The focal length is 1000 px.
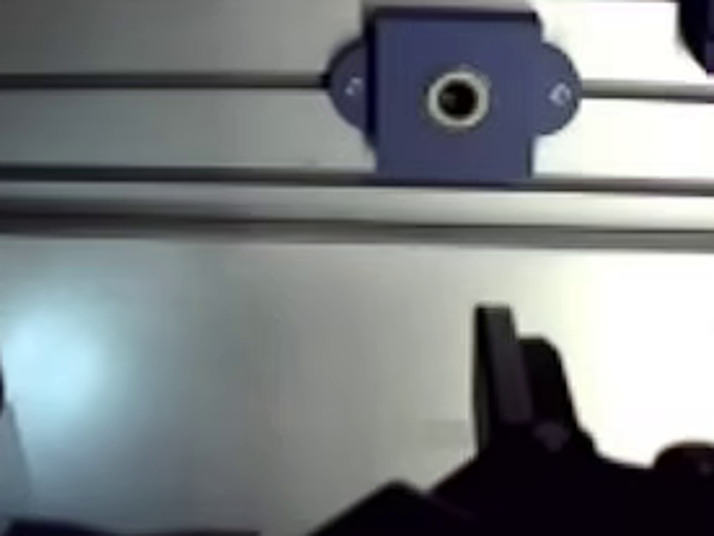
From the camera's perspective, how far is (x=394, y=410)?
1.784 feet

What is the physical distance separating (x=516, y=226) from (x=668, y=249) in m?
0.079

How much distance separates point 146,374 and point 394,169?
0.188 metres

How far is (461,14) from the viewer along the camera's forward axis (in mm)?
438

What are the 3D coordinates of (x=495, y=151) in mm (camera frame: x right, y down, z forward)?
(64, -54, 456)

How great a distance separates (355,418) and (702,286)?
20.1cm

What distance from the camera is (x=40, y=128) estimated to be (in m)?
0.494

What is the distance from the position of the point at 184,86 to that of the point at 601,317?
24.2 cm

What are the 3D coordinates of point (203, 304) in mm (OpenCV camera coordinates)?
(-81, 19, 519)

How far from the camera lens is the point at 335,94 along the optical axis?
1.526 feet

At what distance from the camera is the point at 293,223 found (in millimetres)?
508

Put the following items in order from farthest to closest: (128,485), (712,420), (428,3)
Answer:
(128,485) > (712,420) > (428,3)

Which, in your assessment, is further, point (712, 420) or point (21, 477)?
point (21, 477)

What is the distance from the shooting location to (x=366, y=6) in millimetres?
453

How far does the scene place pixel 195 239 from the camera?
503 millimetres

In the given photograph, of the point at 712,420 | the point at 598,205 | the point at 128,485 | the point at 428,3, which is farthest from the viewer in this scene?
the point at 128,485

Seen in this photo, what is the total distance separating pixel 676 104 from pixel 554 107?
63 mm

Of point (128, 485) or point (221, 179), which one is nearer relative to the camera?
point (221, 179)

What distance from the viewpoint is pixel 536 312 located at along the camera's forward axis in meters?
0.509

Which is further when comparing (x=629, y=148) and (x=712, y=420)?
(x=712, y=420)

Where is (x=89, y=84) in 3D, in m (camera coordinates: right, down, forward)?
(-0.137, -0.092, 0.486)

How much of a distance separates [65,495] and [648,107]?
1.354 ft

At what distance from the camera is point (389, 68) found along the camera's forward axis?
1.447ft
